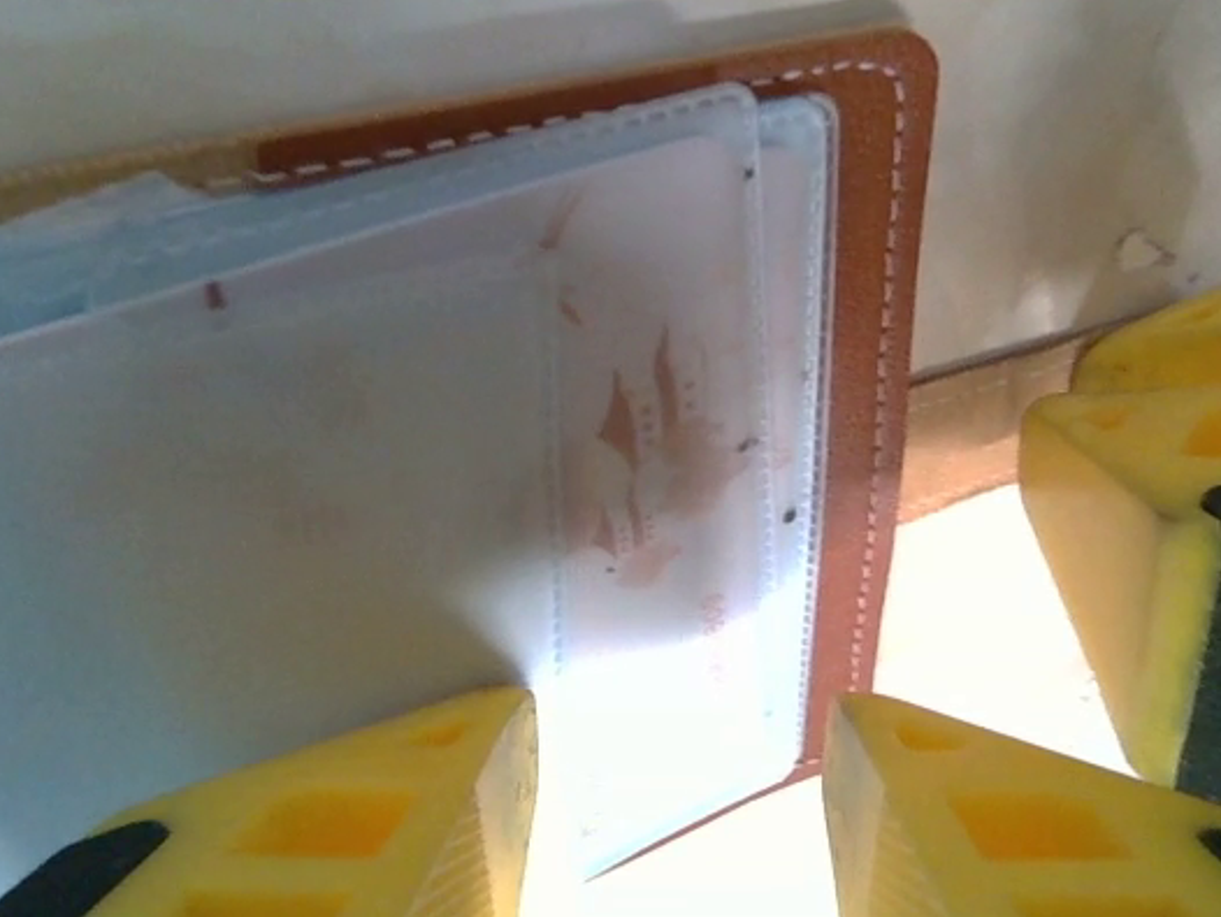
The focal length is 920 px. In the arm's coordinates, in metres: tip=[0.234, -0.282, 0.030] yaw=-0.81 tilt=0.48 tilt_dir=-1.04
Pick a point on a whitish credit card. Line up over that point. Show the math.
Whitish credit card: at (665, 416)
Going straight down, the gripper lands at: (638, 664)
Error right in the picture ≈ 0.003 m
Error up in the picture ≈ 0.032 m
Picture right, in the arm's axes = (cos(yaw), sin(yaw)) = (cos(-0.81), sin(-0.81)) = (0.689, -0.724)
Picture up, in the arm's axes = (-sin(yaw), cos(yaw)) = (0.724, 0.689)
Move = error right * picture right + error up * picture up = 0.003 * (0.689, -0.724) + 0.032 * (0.724, 0.689) = (0.025, 0.020) m
New position = tip + move = (0.234, -0.282) + (0.025, 0.020) = (0.259, -0.262) m
Length of the move = sqrt(0.025^2 + 0.020^2) = 0.032 m
Lined up to begin with (within 0.02 m)? 0.032 >= 0.02, so no
